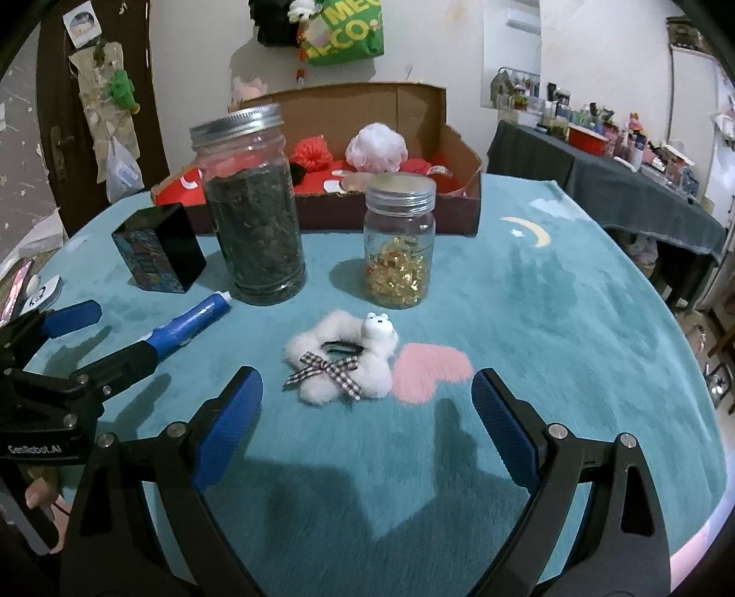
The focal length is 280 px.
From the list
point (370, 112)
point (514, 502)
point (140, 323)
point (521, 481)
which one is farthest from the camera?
point (370, 112)

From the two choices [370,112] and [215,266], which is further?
[370,112]

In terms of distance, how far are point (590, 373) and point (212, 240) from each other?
1.146 ft

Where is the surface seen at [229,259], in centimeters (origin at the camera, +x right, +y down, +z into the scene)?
(-8.8, -2.2, 17.0)

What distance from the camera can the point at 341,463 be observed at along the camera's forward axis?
109 mm

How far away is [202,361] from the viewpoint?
15.2 cm

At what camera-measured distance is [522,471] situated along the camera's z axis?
0.201 feet

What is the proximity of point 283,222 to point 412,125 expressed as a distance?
35.3 cm

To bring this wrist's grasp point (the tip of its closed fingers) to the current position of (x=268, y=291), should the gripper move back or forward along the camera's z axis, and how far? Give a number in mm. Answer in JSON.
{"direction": "forward", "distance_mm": 56}

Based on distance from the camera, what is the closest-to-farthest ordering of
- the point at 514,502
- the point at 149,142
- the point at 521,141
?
the point at 514,502 < the point at 521,141 < the point at 149,142

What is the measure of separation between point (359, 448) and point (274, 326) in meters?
0.095

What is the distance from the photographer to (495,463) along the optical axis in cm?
10.3

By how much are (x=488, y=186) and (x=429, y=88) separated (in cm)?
18.5

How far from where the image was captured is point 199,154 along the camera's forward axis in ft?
0.406

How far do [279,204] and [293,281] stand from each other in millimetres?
57

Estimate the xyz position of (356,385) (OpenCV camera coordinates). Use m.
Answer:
(-0.004, 0.044, 0.129)

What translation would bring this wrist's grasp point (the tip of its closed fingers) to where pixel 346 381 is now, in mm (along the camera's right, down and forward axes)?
(-10, 5, 1)

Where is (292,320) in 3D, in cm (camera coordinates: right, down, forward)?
(-4.7, 1.7, 17.8)

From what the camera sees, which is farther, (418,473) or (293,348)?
(293,348)

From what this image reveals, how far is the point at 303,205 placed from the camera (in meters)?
0.241

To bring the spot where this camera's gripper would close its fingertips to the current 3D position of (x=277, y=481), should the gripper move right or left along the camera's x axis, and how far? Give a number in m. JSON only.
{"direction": "left", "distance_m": 0.040}

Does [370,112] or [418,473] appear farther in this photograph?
[370,112]

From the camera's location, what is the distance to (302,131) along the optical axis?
42.4cm

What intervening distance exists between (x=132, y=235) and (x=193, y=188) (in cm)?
19.3

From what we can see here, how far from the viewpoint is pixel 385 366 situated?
13.7 centimetres

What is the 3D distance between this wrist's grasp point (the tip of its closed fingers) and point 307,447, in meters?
0.047

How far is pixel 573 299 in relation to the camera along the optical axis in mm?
181
